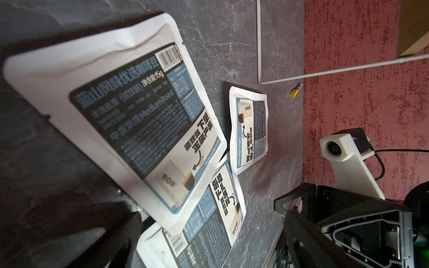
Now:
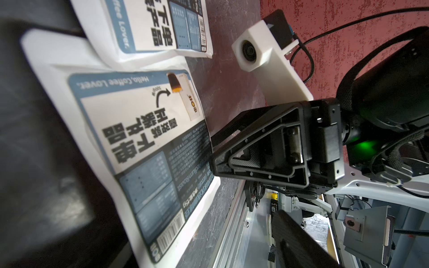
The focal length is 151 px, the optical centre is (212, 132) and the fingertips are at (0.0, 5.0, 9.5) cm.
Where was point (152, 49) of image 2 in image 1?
[245, 164]
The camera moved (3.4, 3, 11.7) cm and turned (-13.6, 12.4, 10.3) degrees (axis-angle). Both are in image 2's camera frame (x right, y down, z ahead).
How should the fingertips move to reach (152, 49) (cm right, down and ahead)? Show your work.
In image 1: (245, 164)
Lens distortion: small, but non-square pixels can throw off triangulation
Depth by eye ≈ 8.4 cm
Right of the camera ≈ -3.3 cm
Down from the camera ≈ -4.3 cm
Offset = (right, down, depth) - fingertips = (-3.3, -4.3, 8.4) - (0.0, 5.0, 9.5) = (-3.3, -9.3, -1.1) cm
If I closed now, would that point be between the fingertips? no
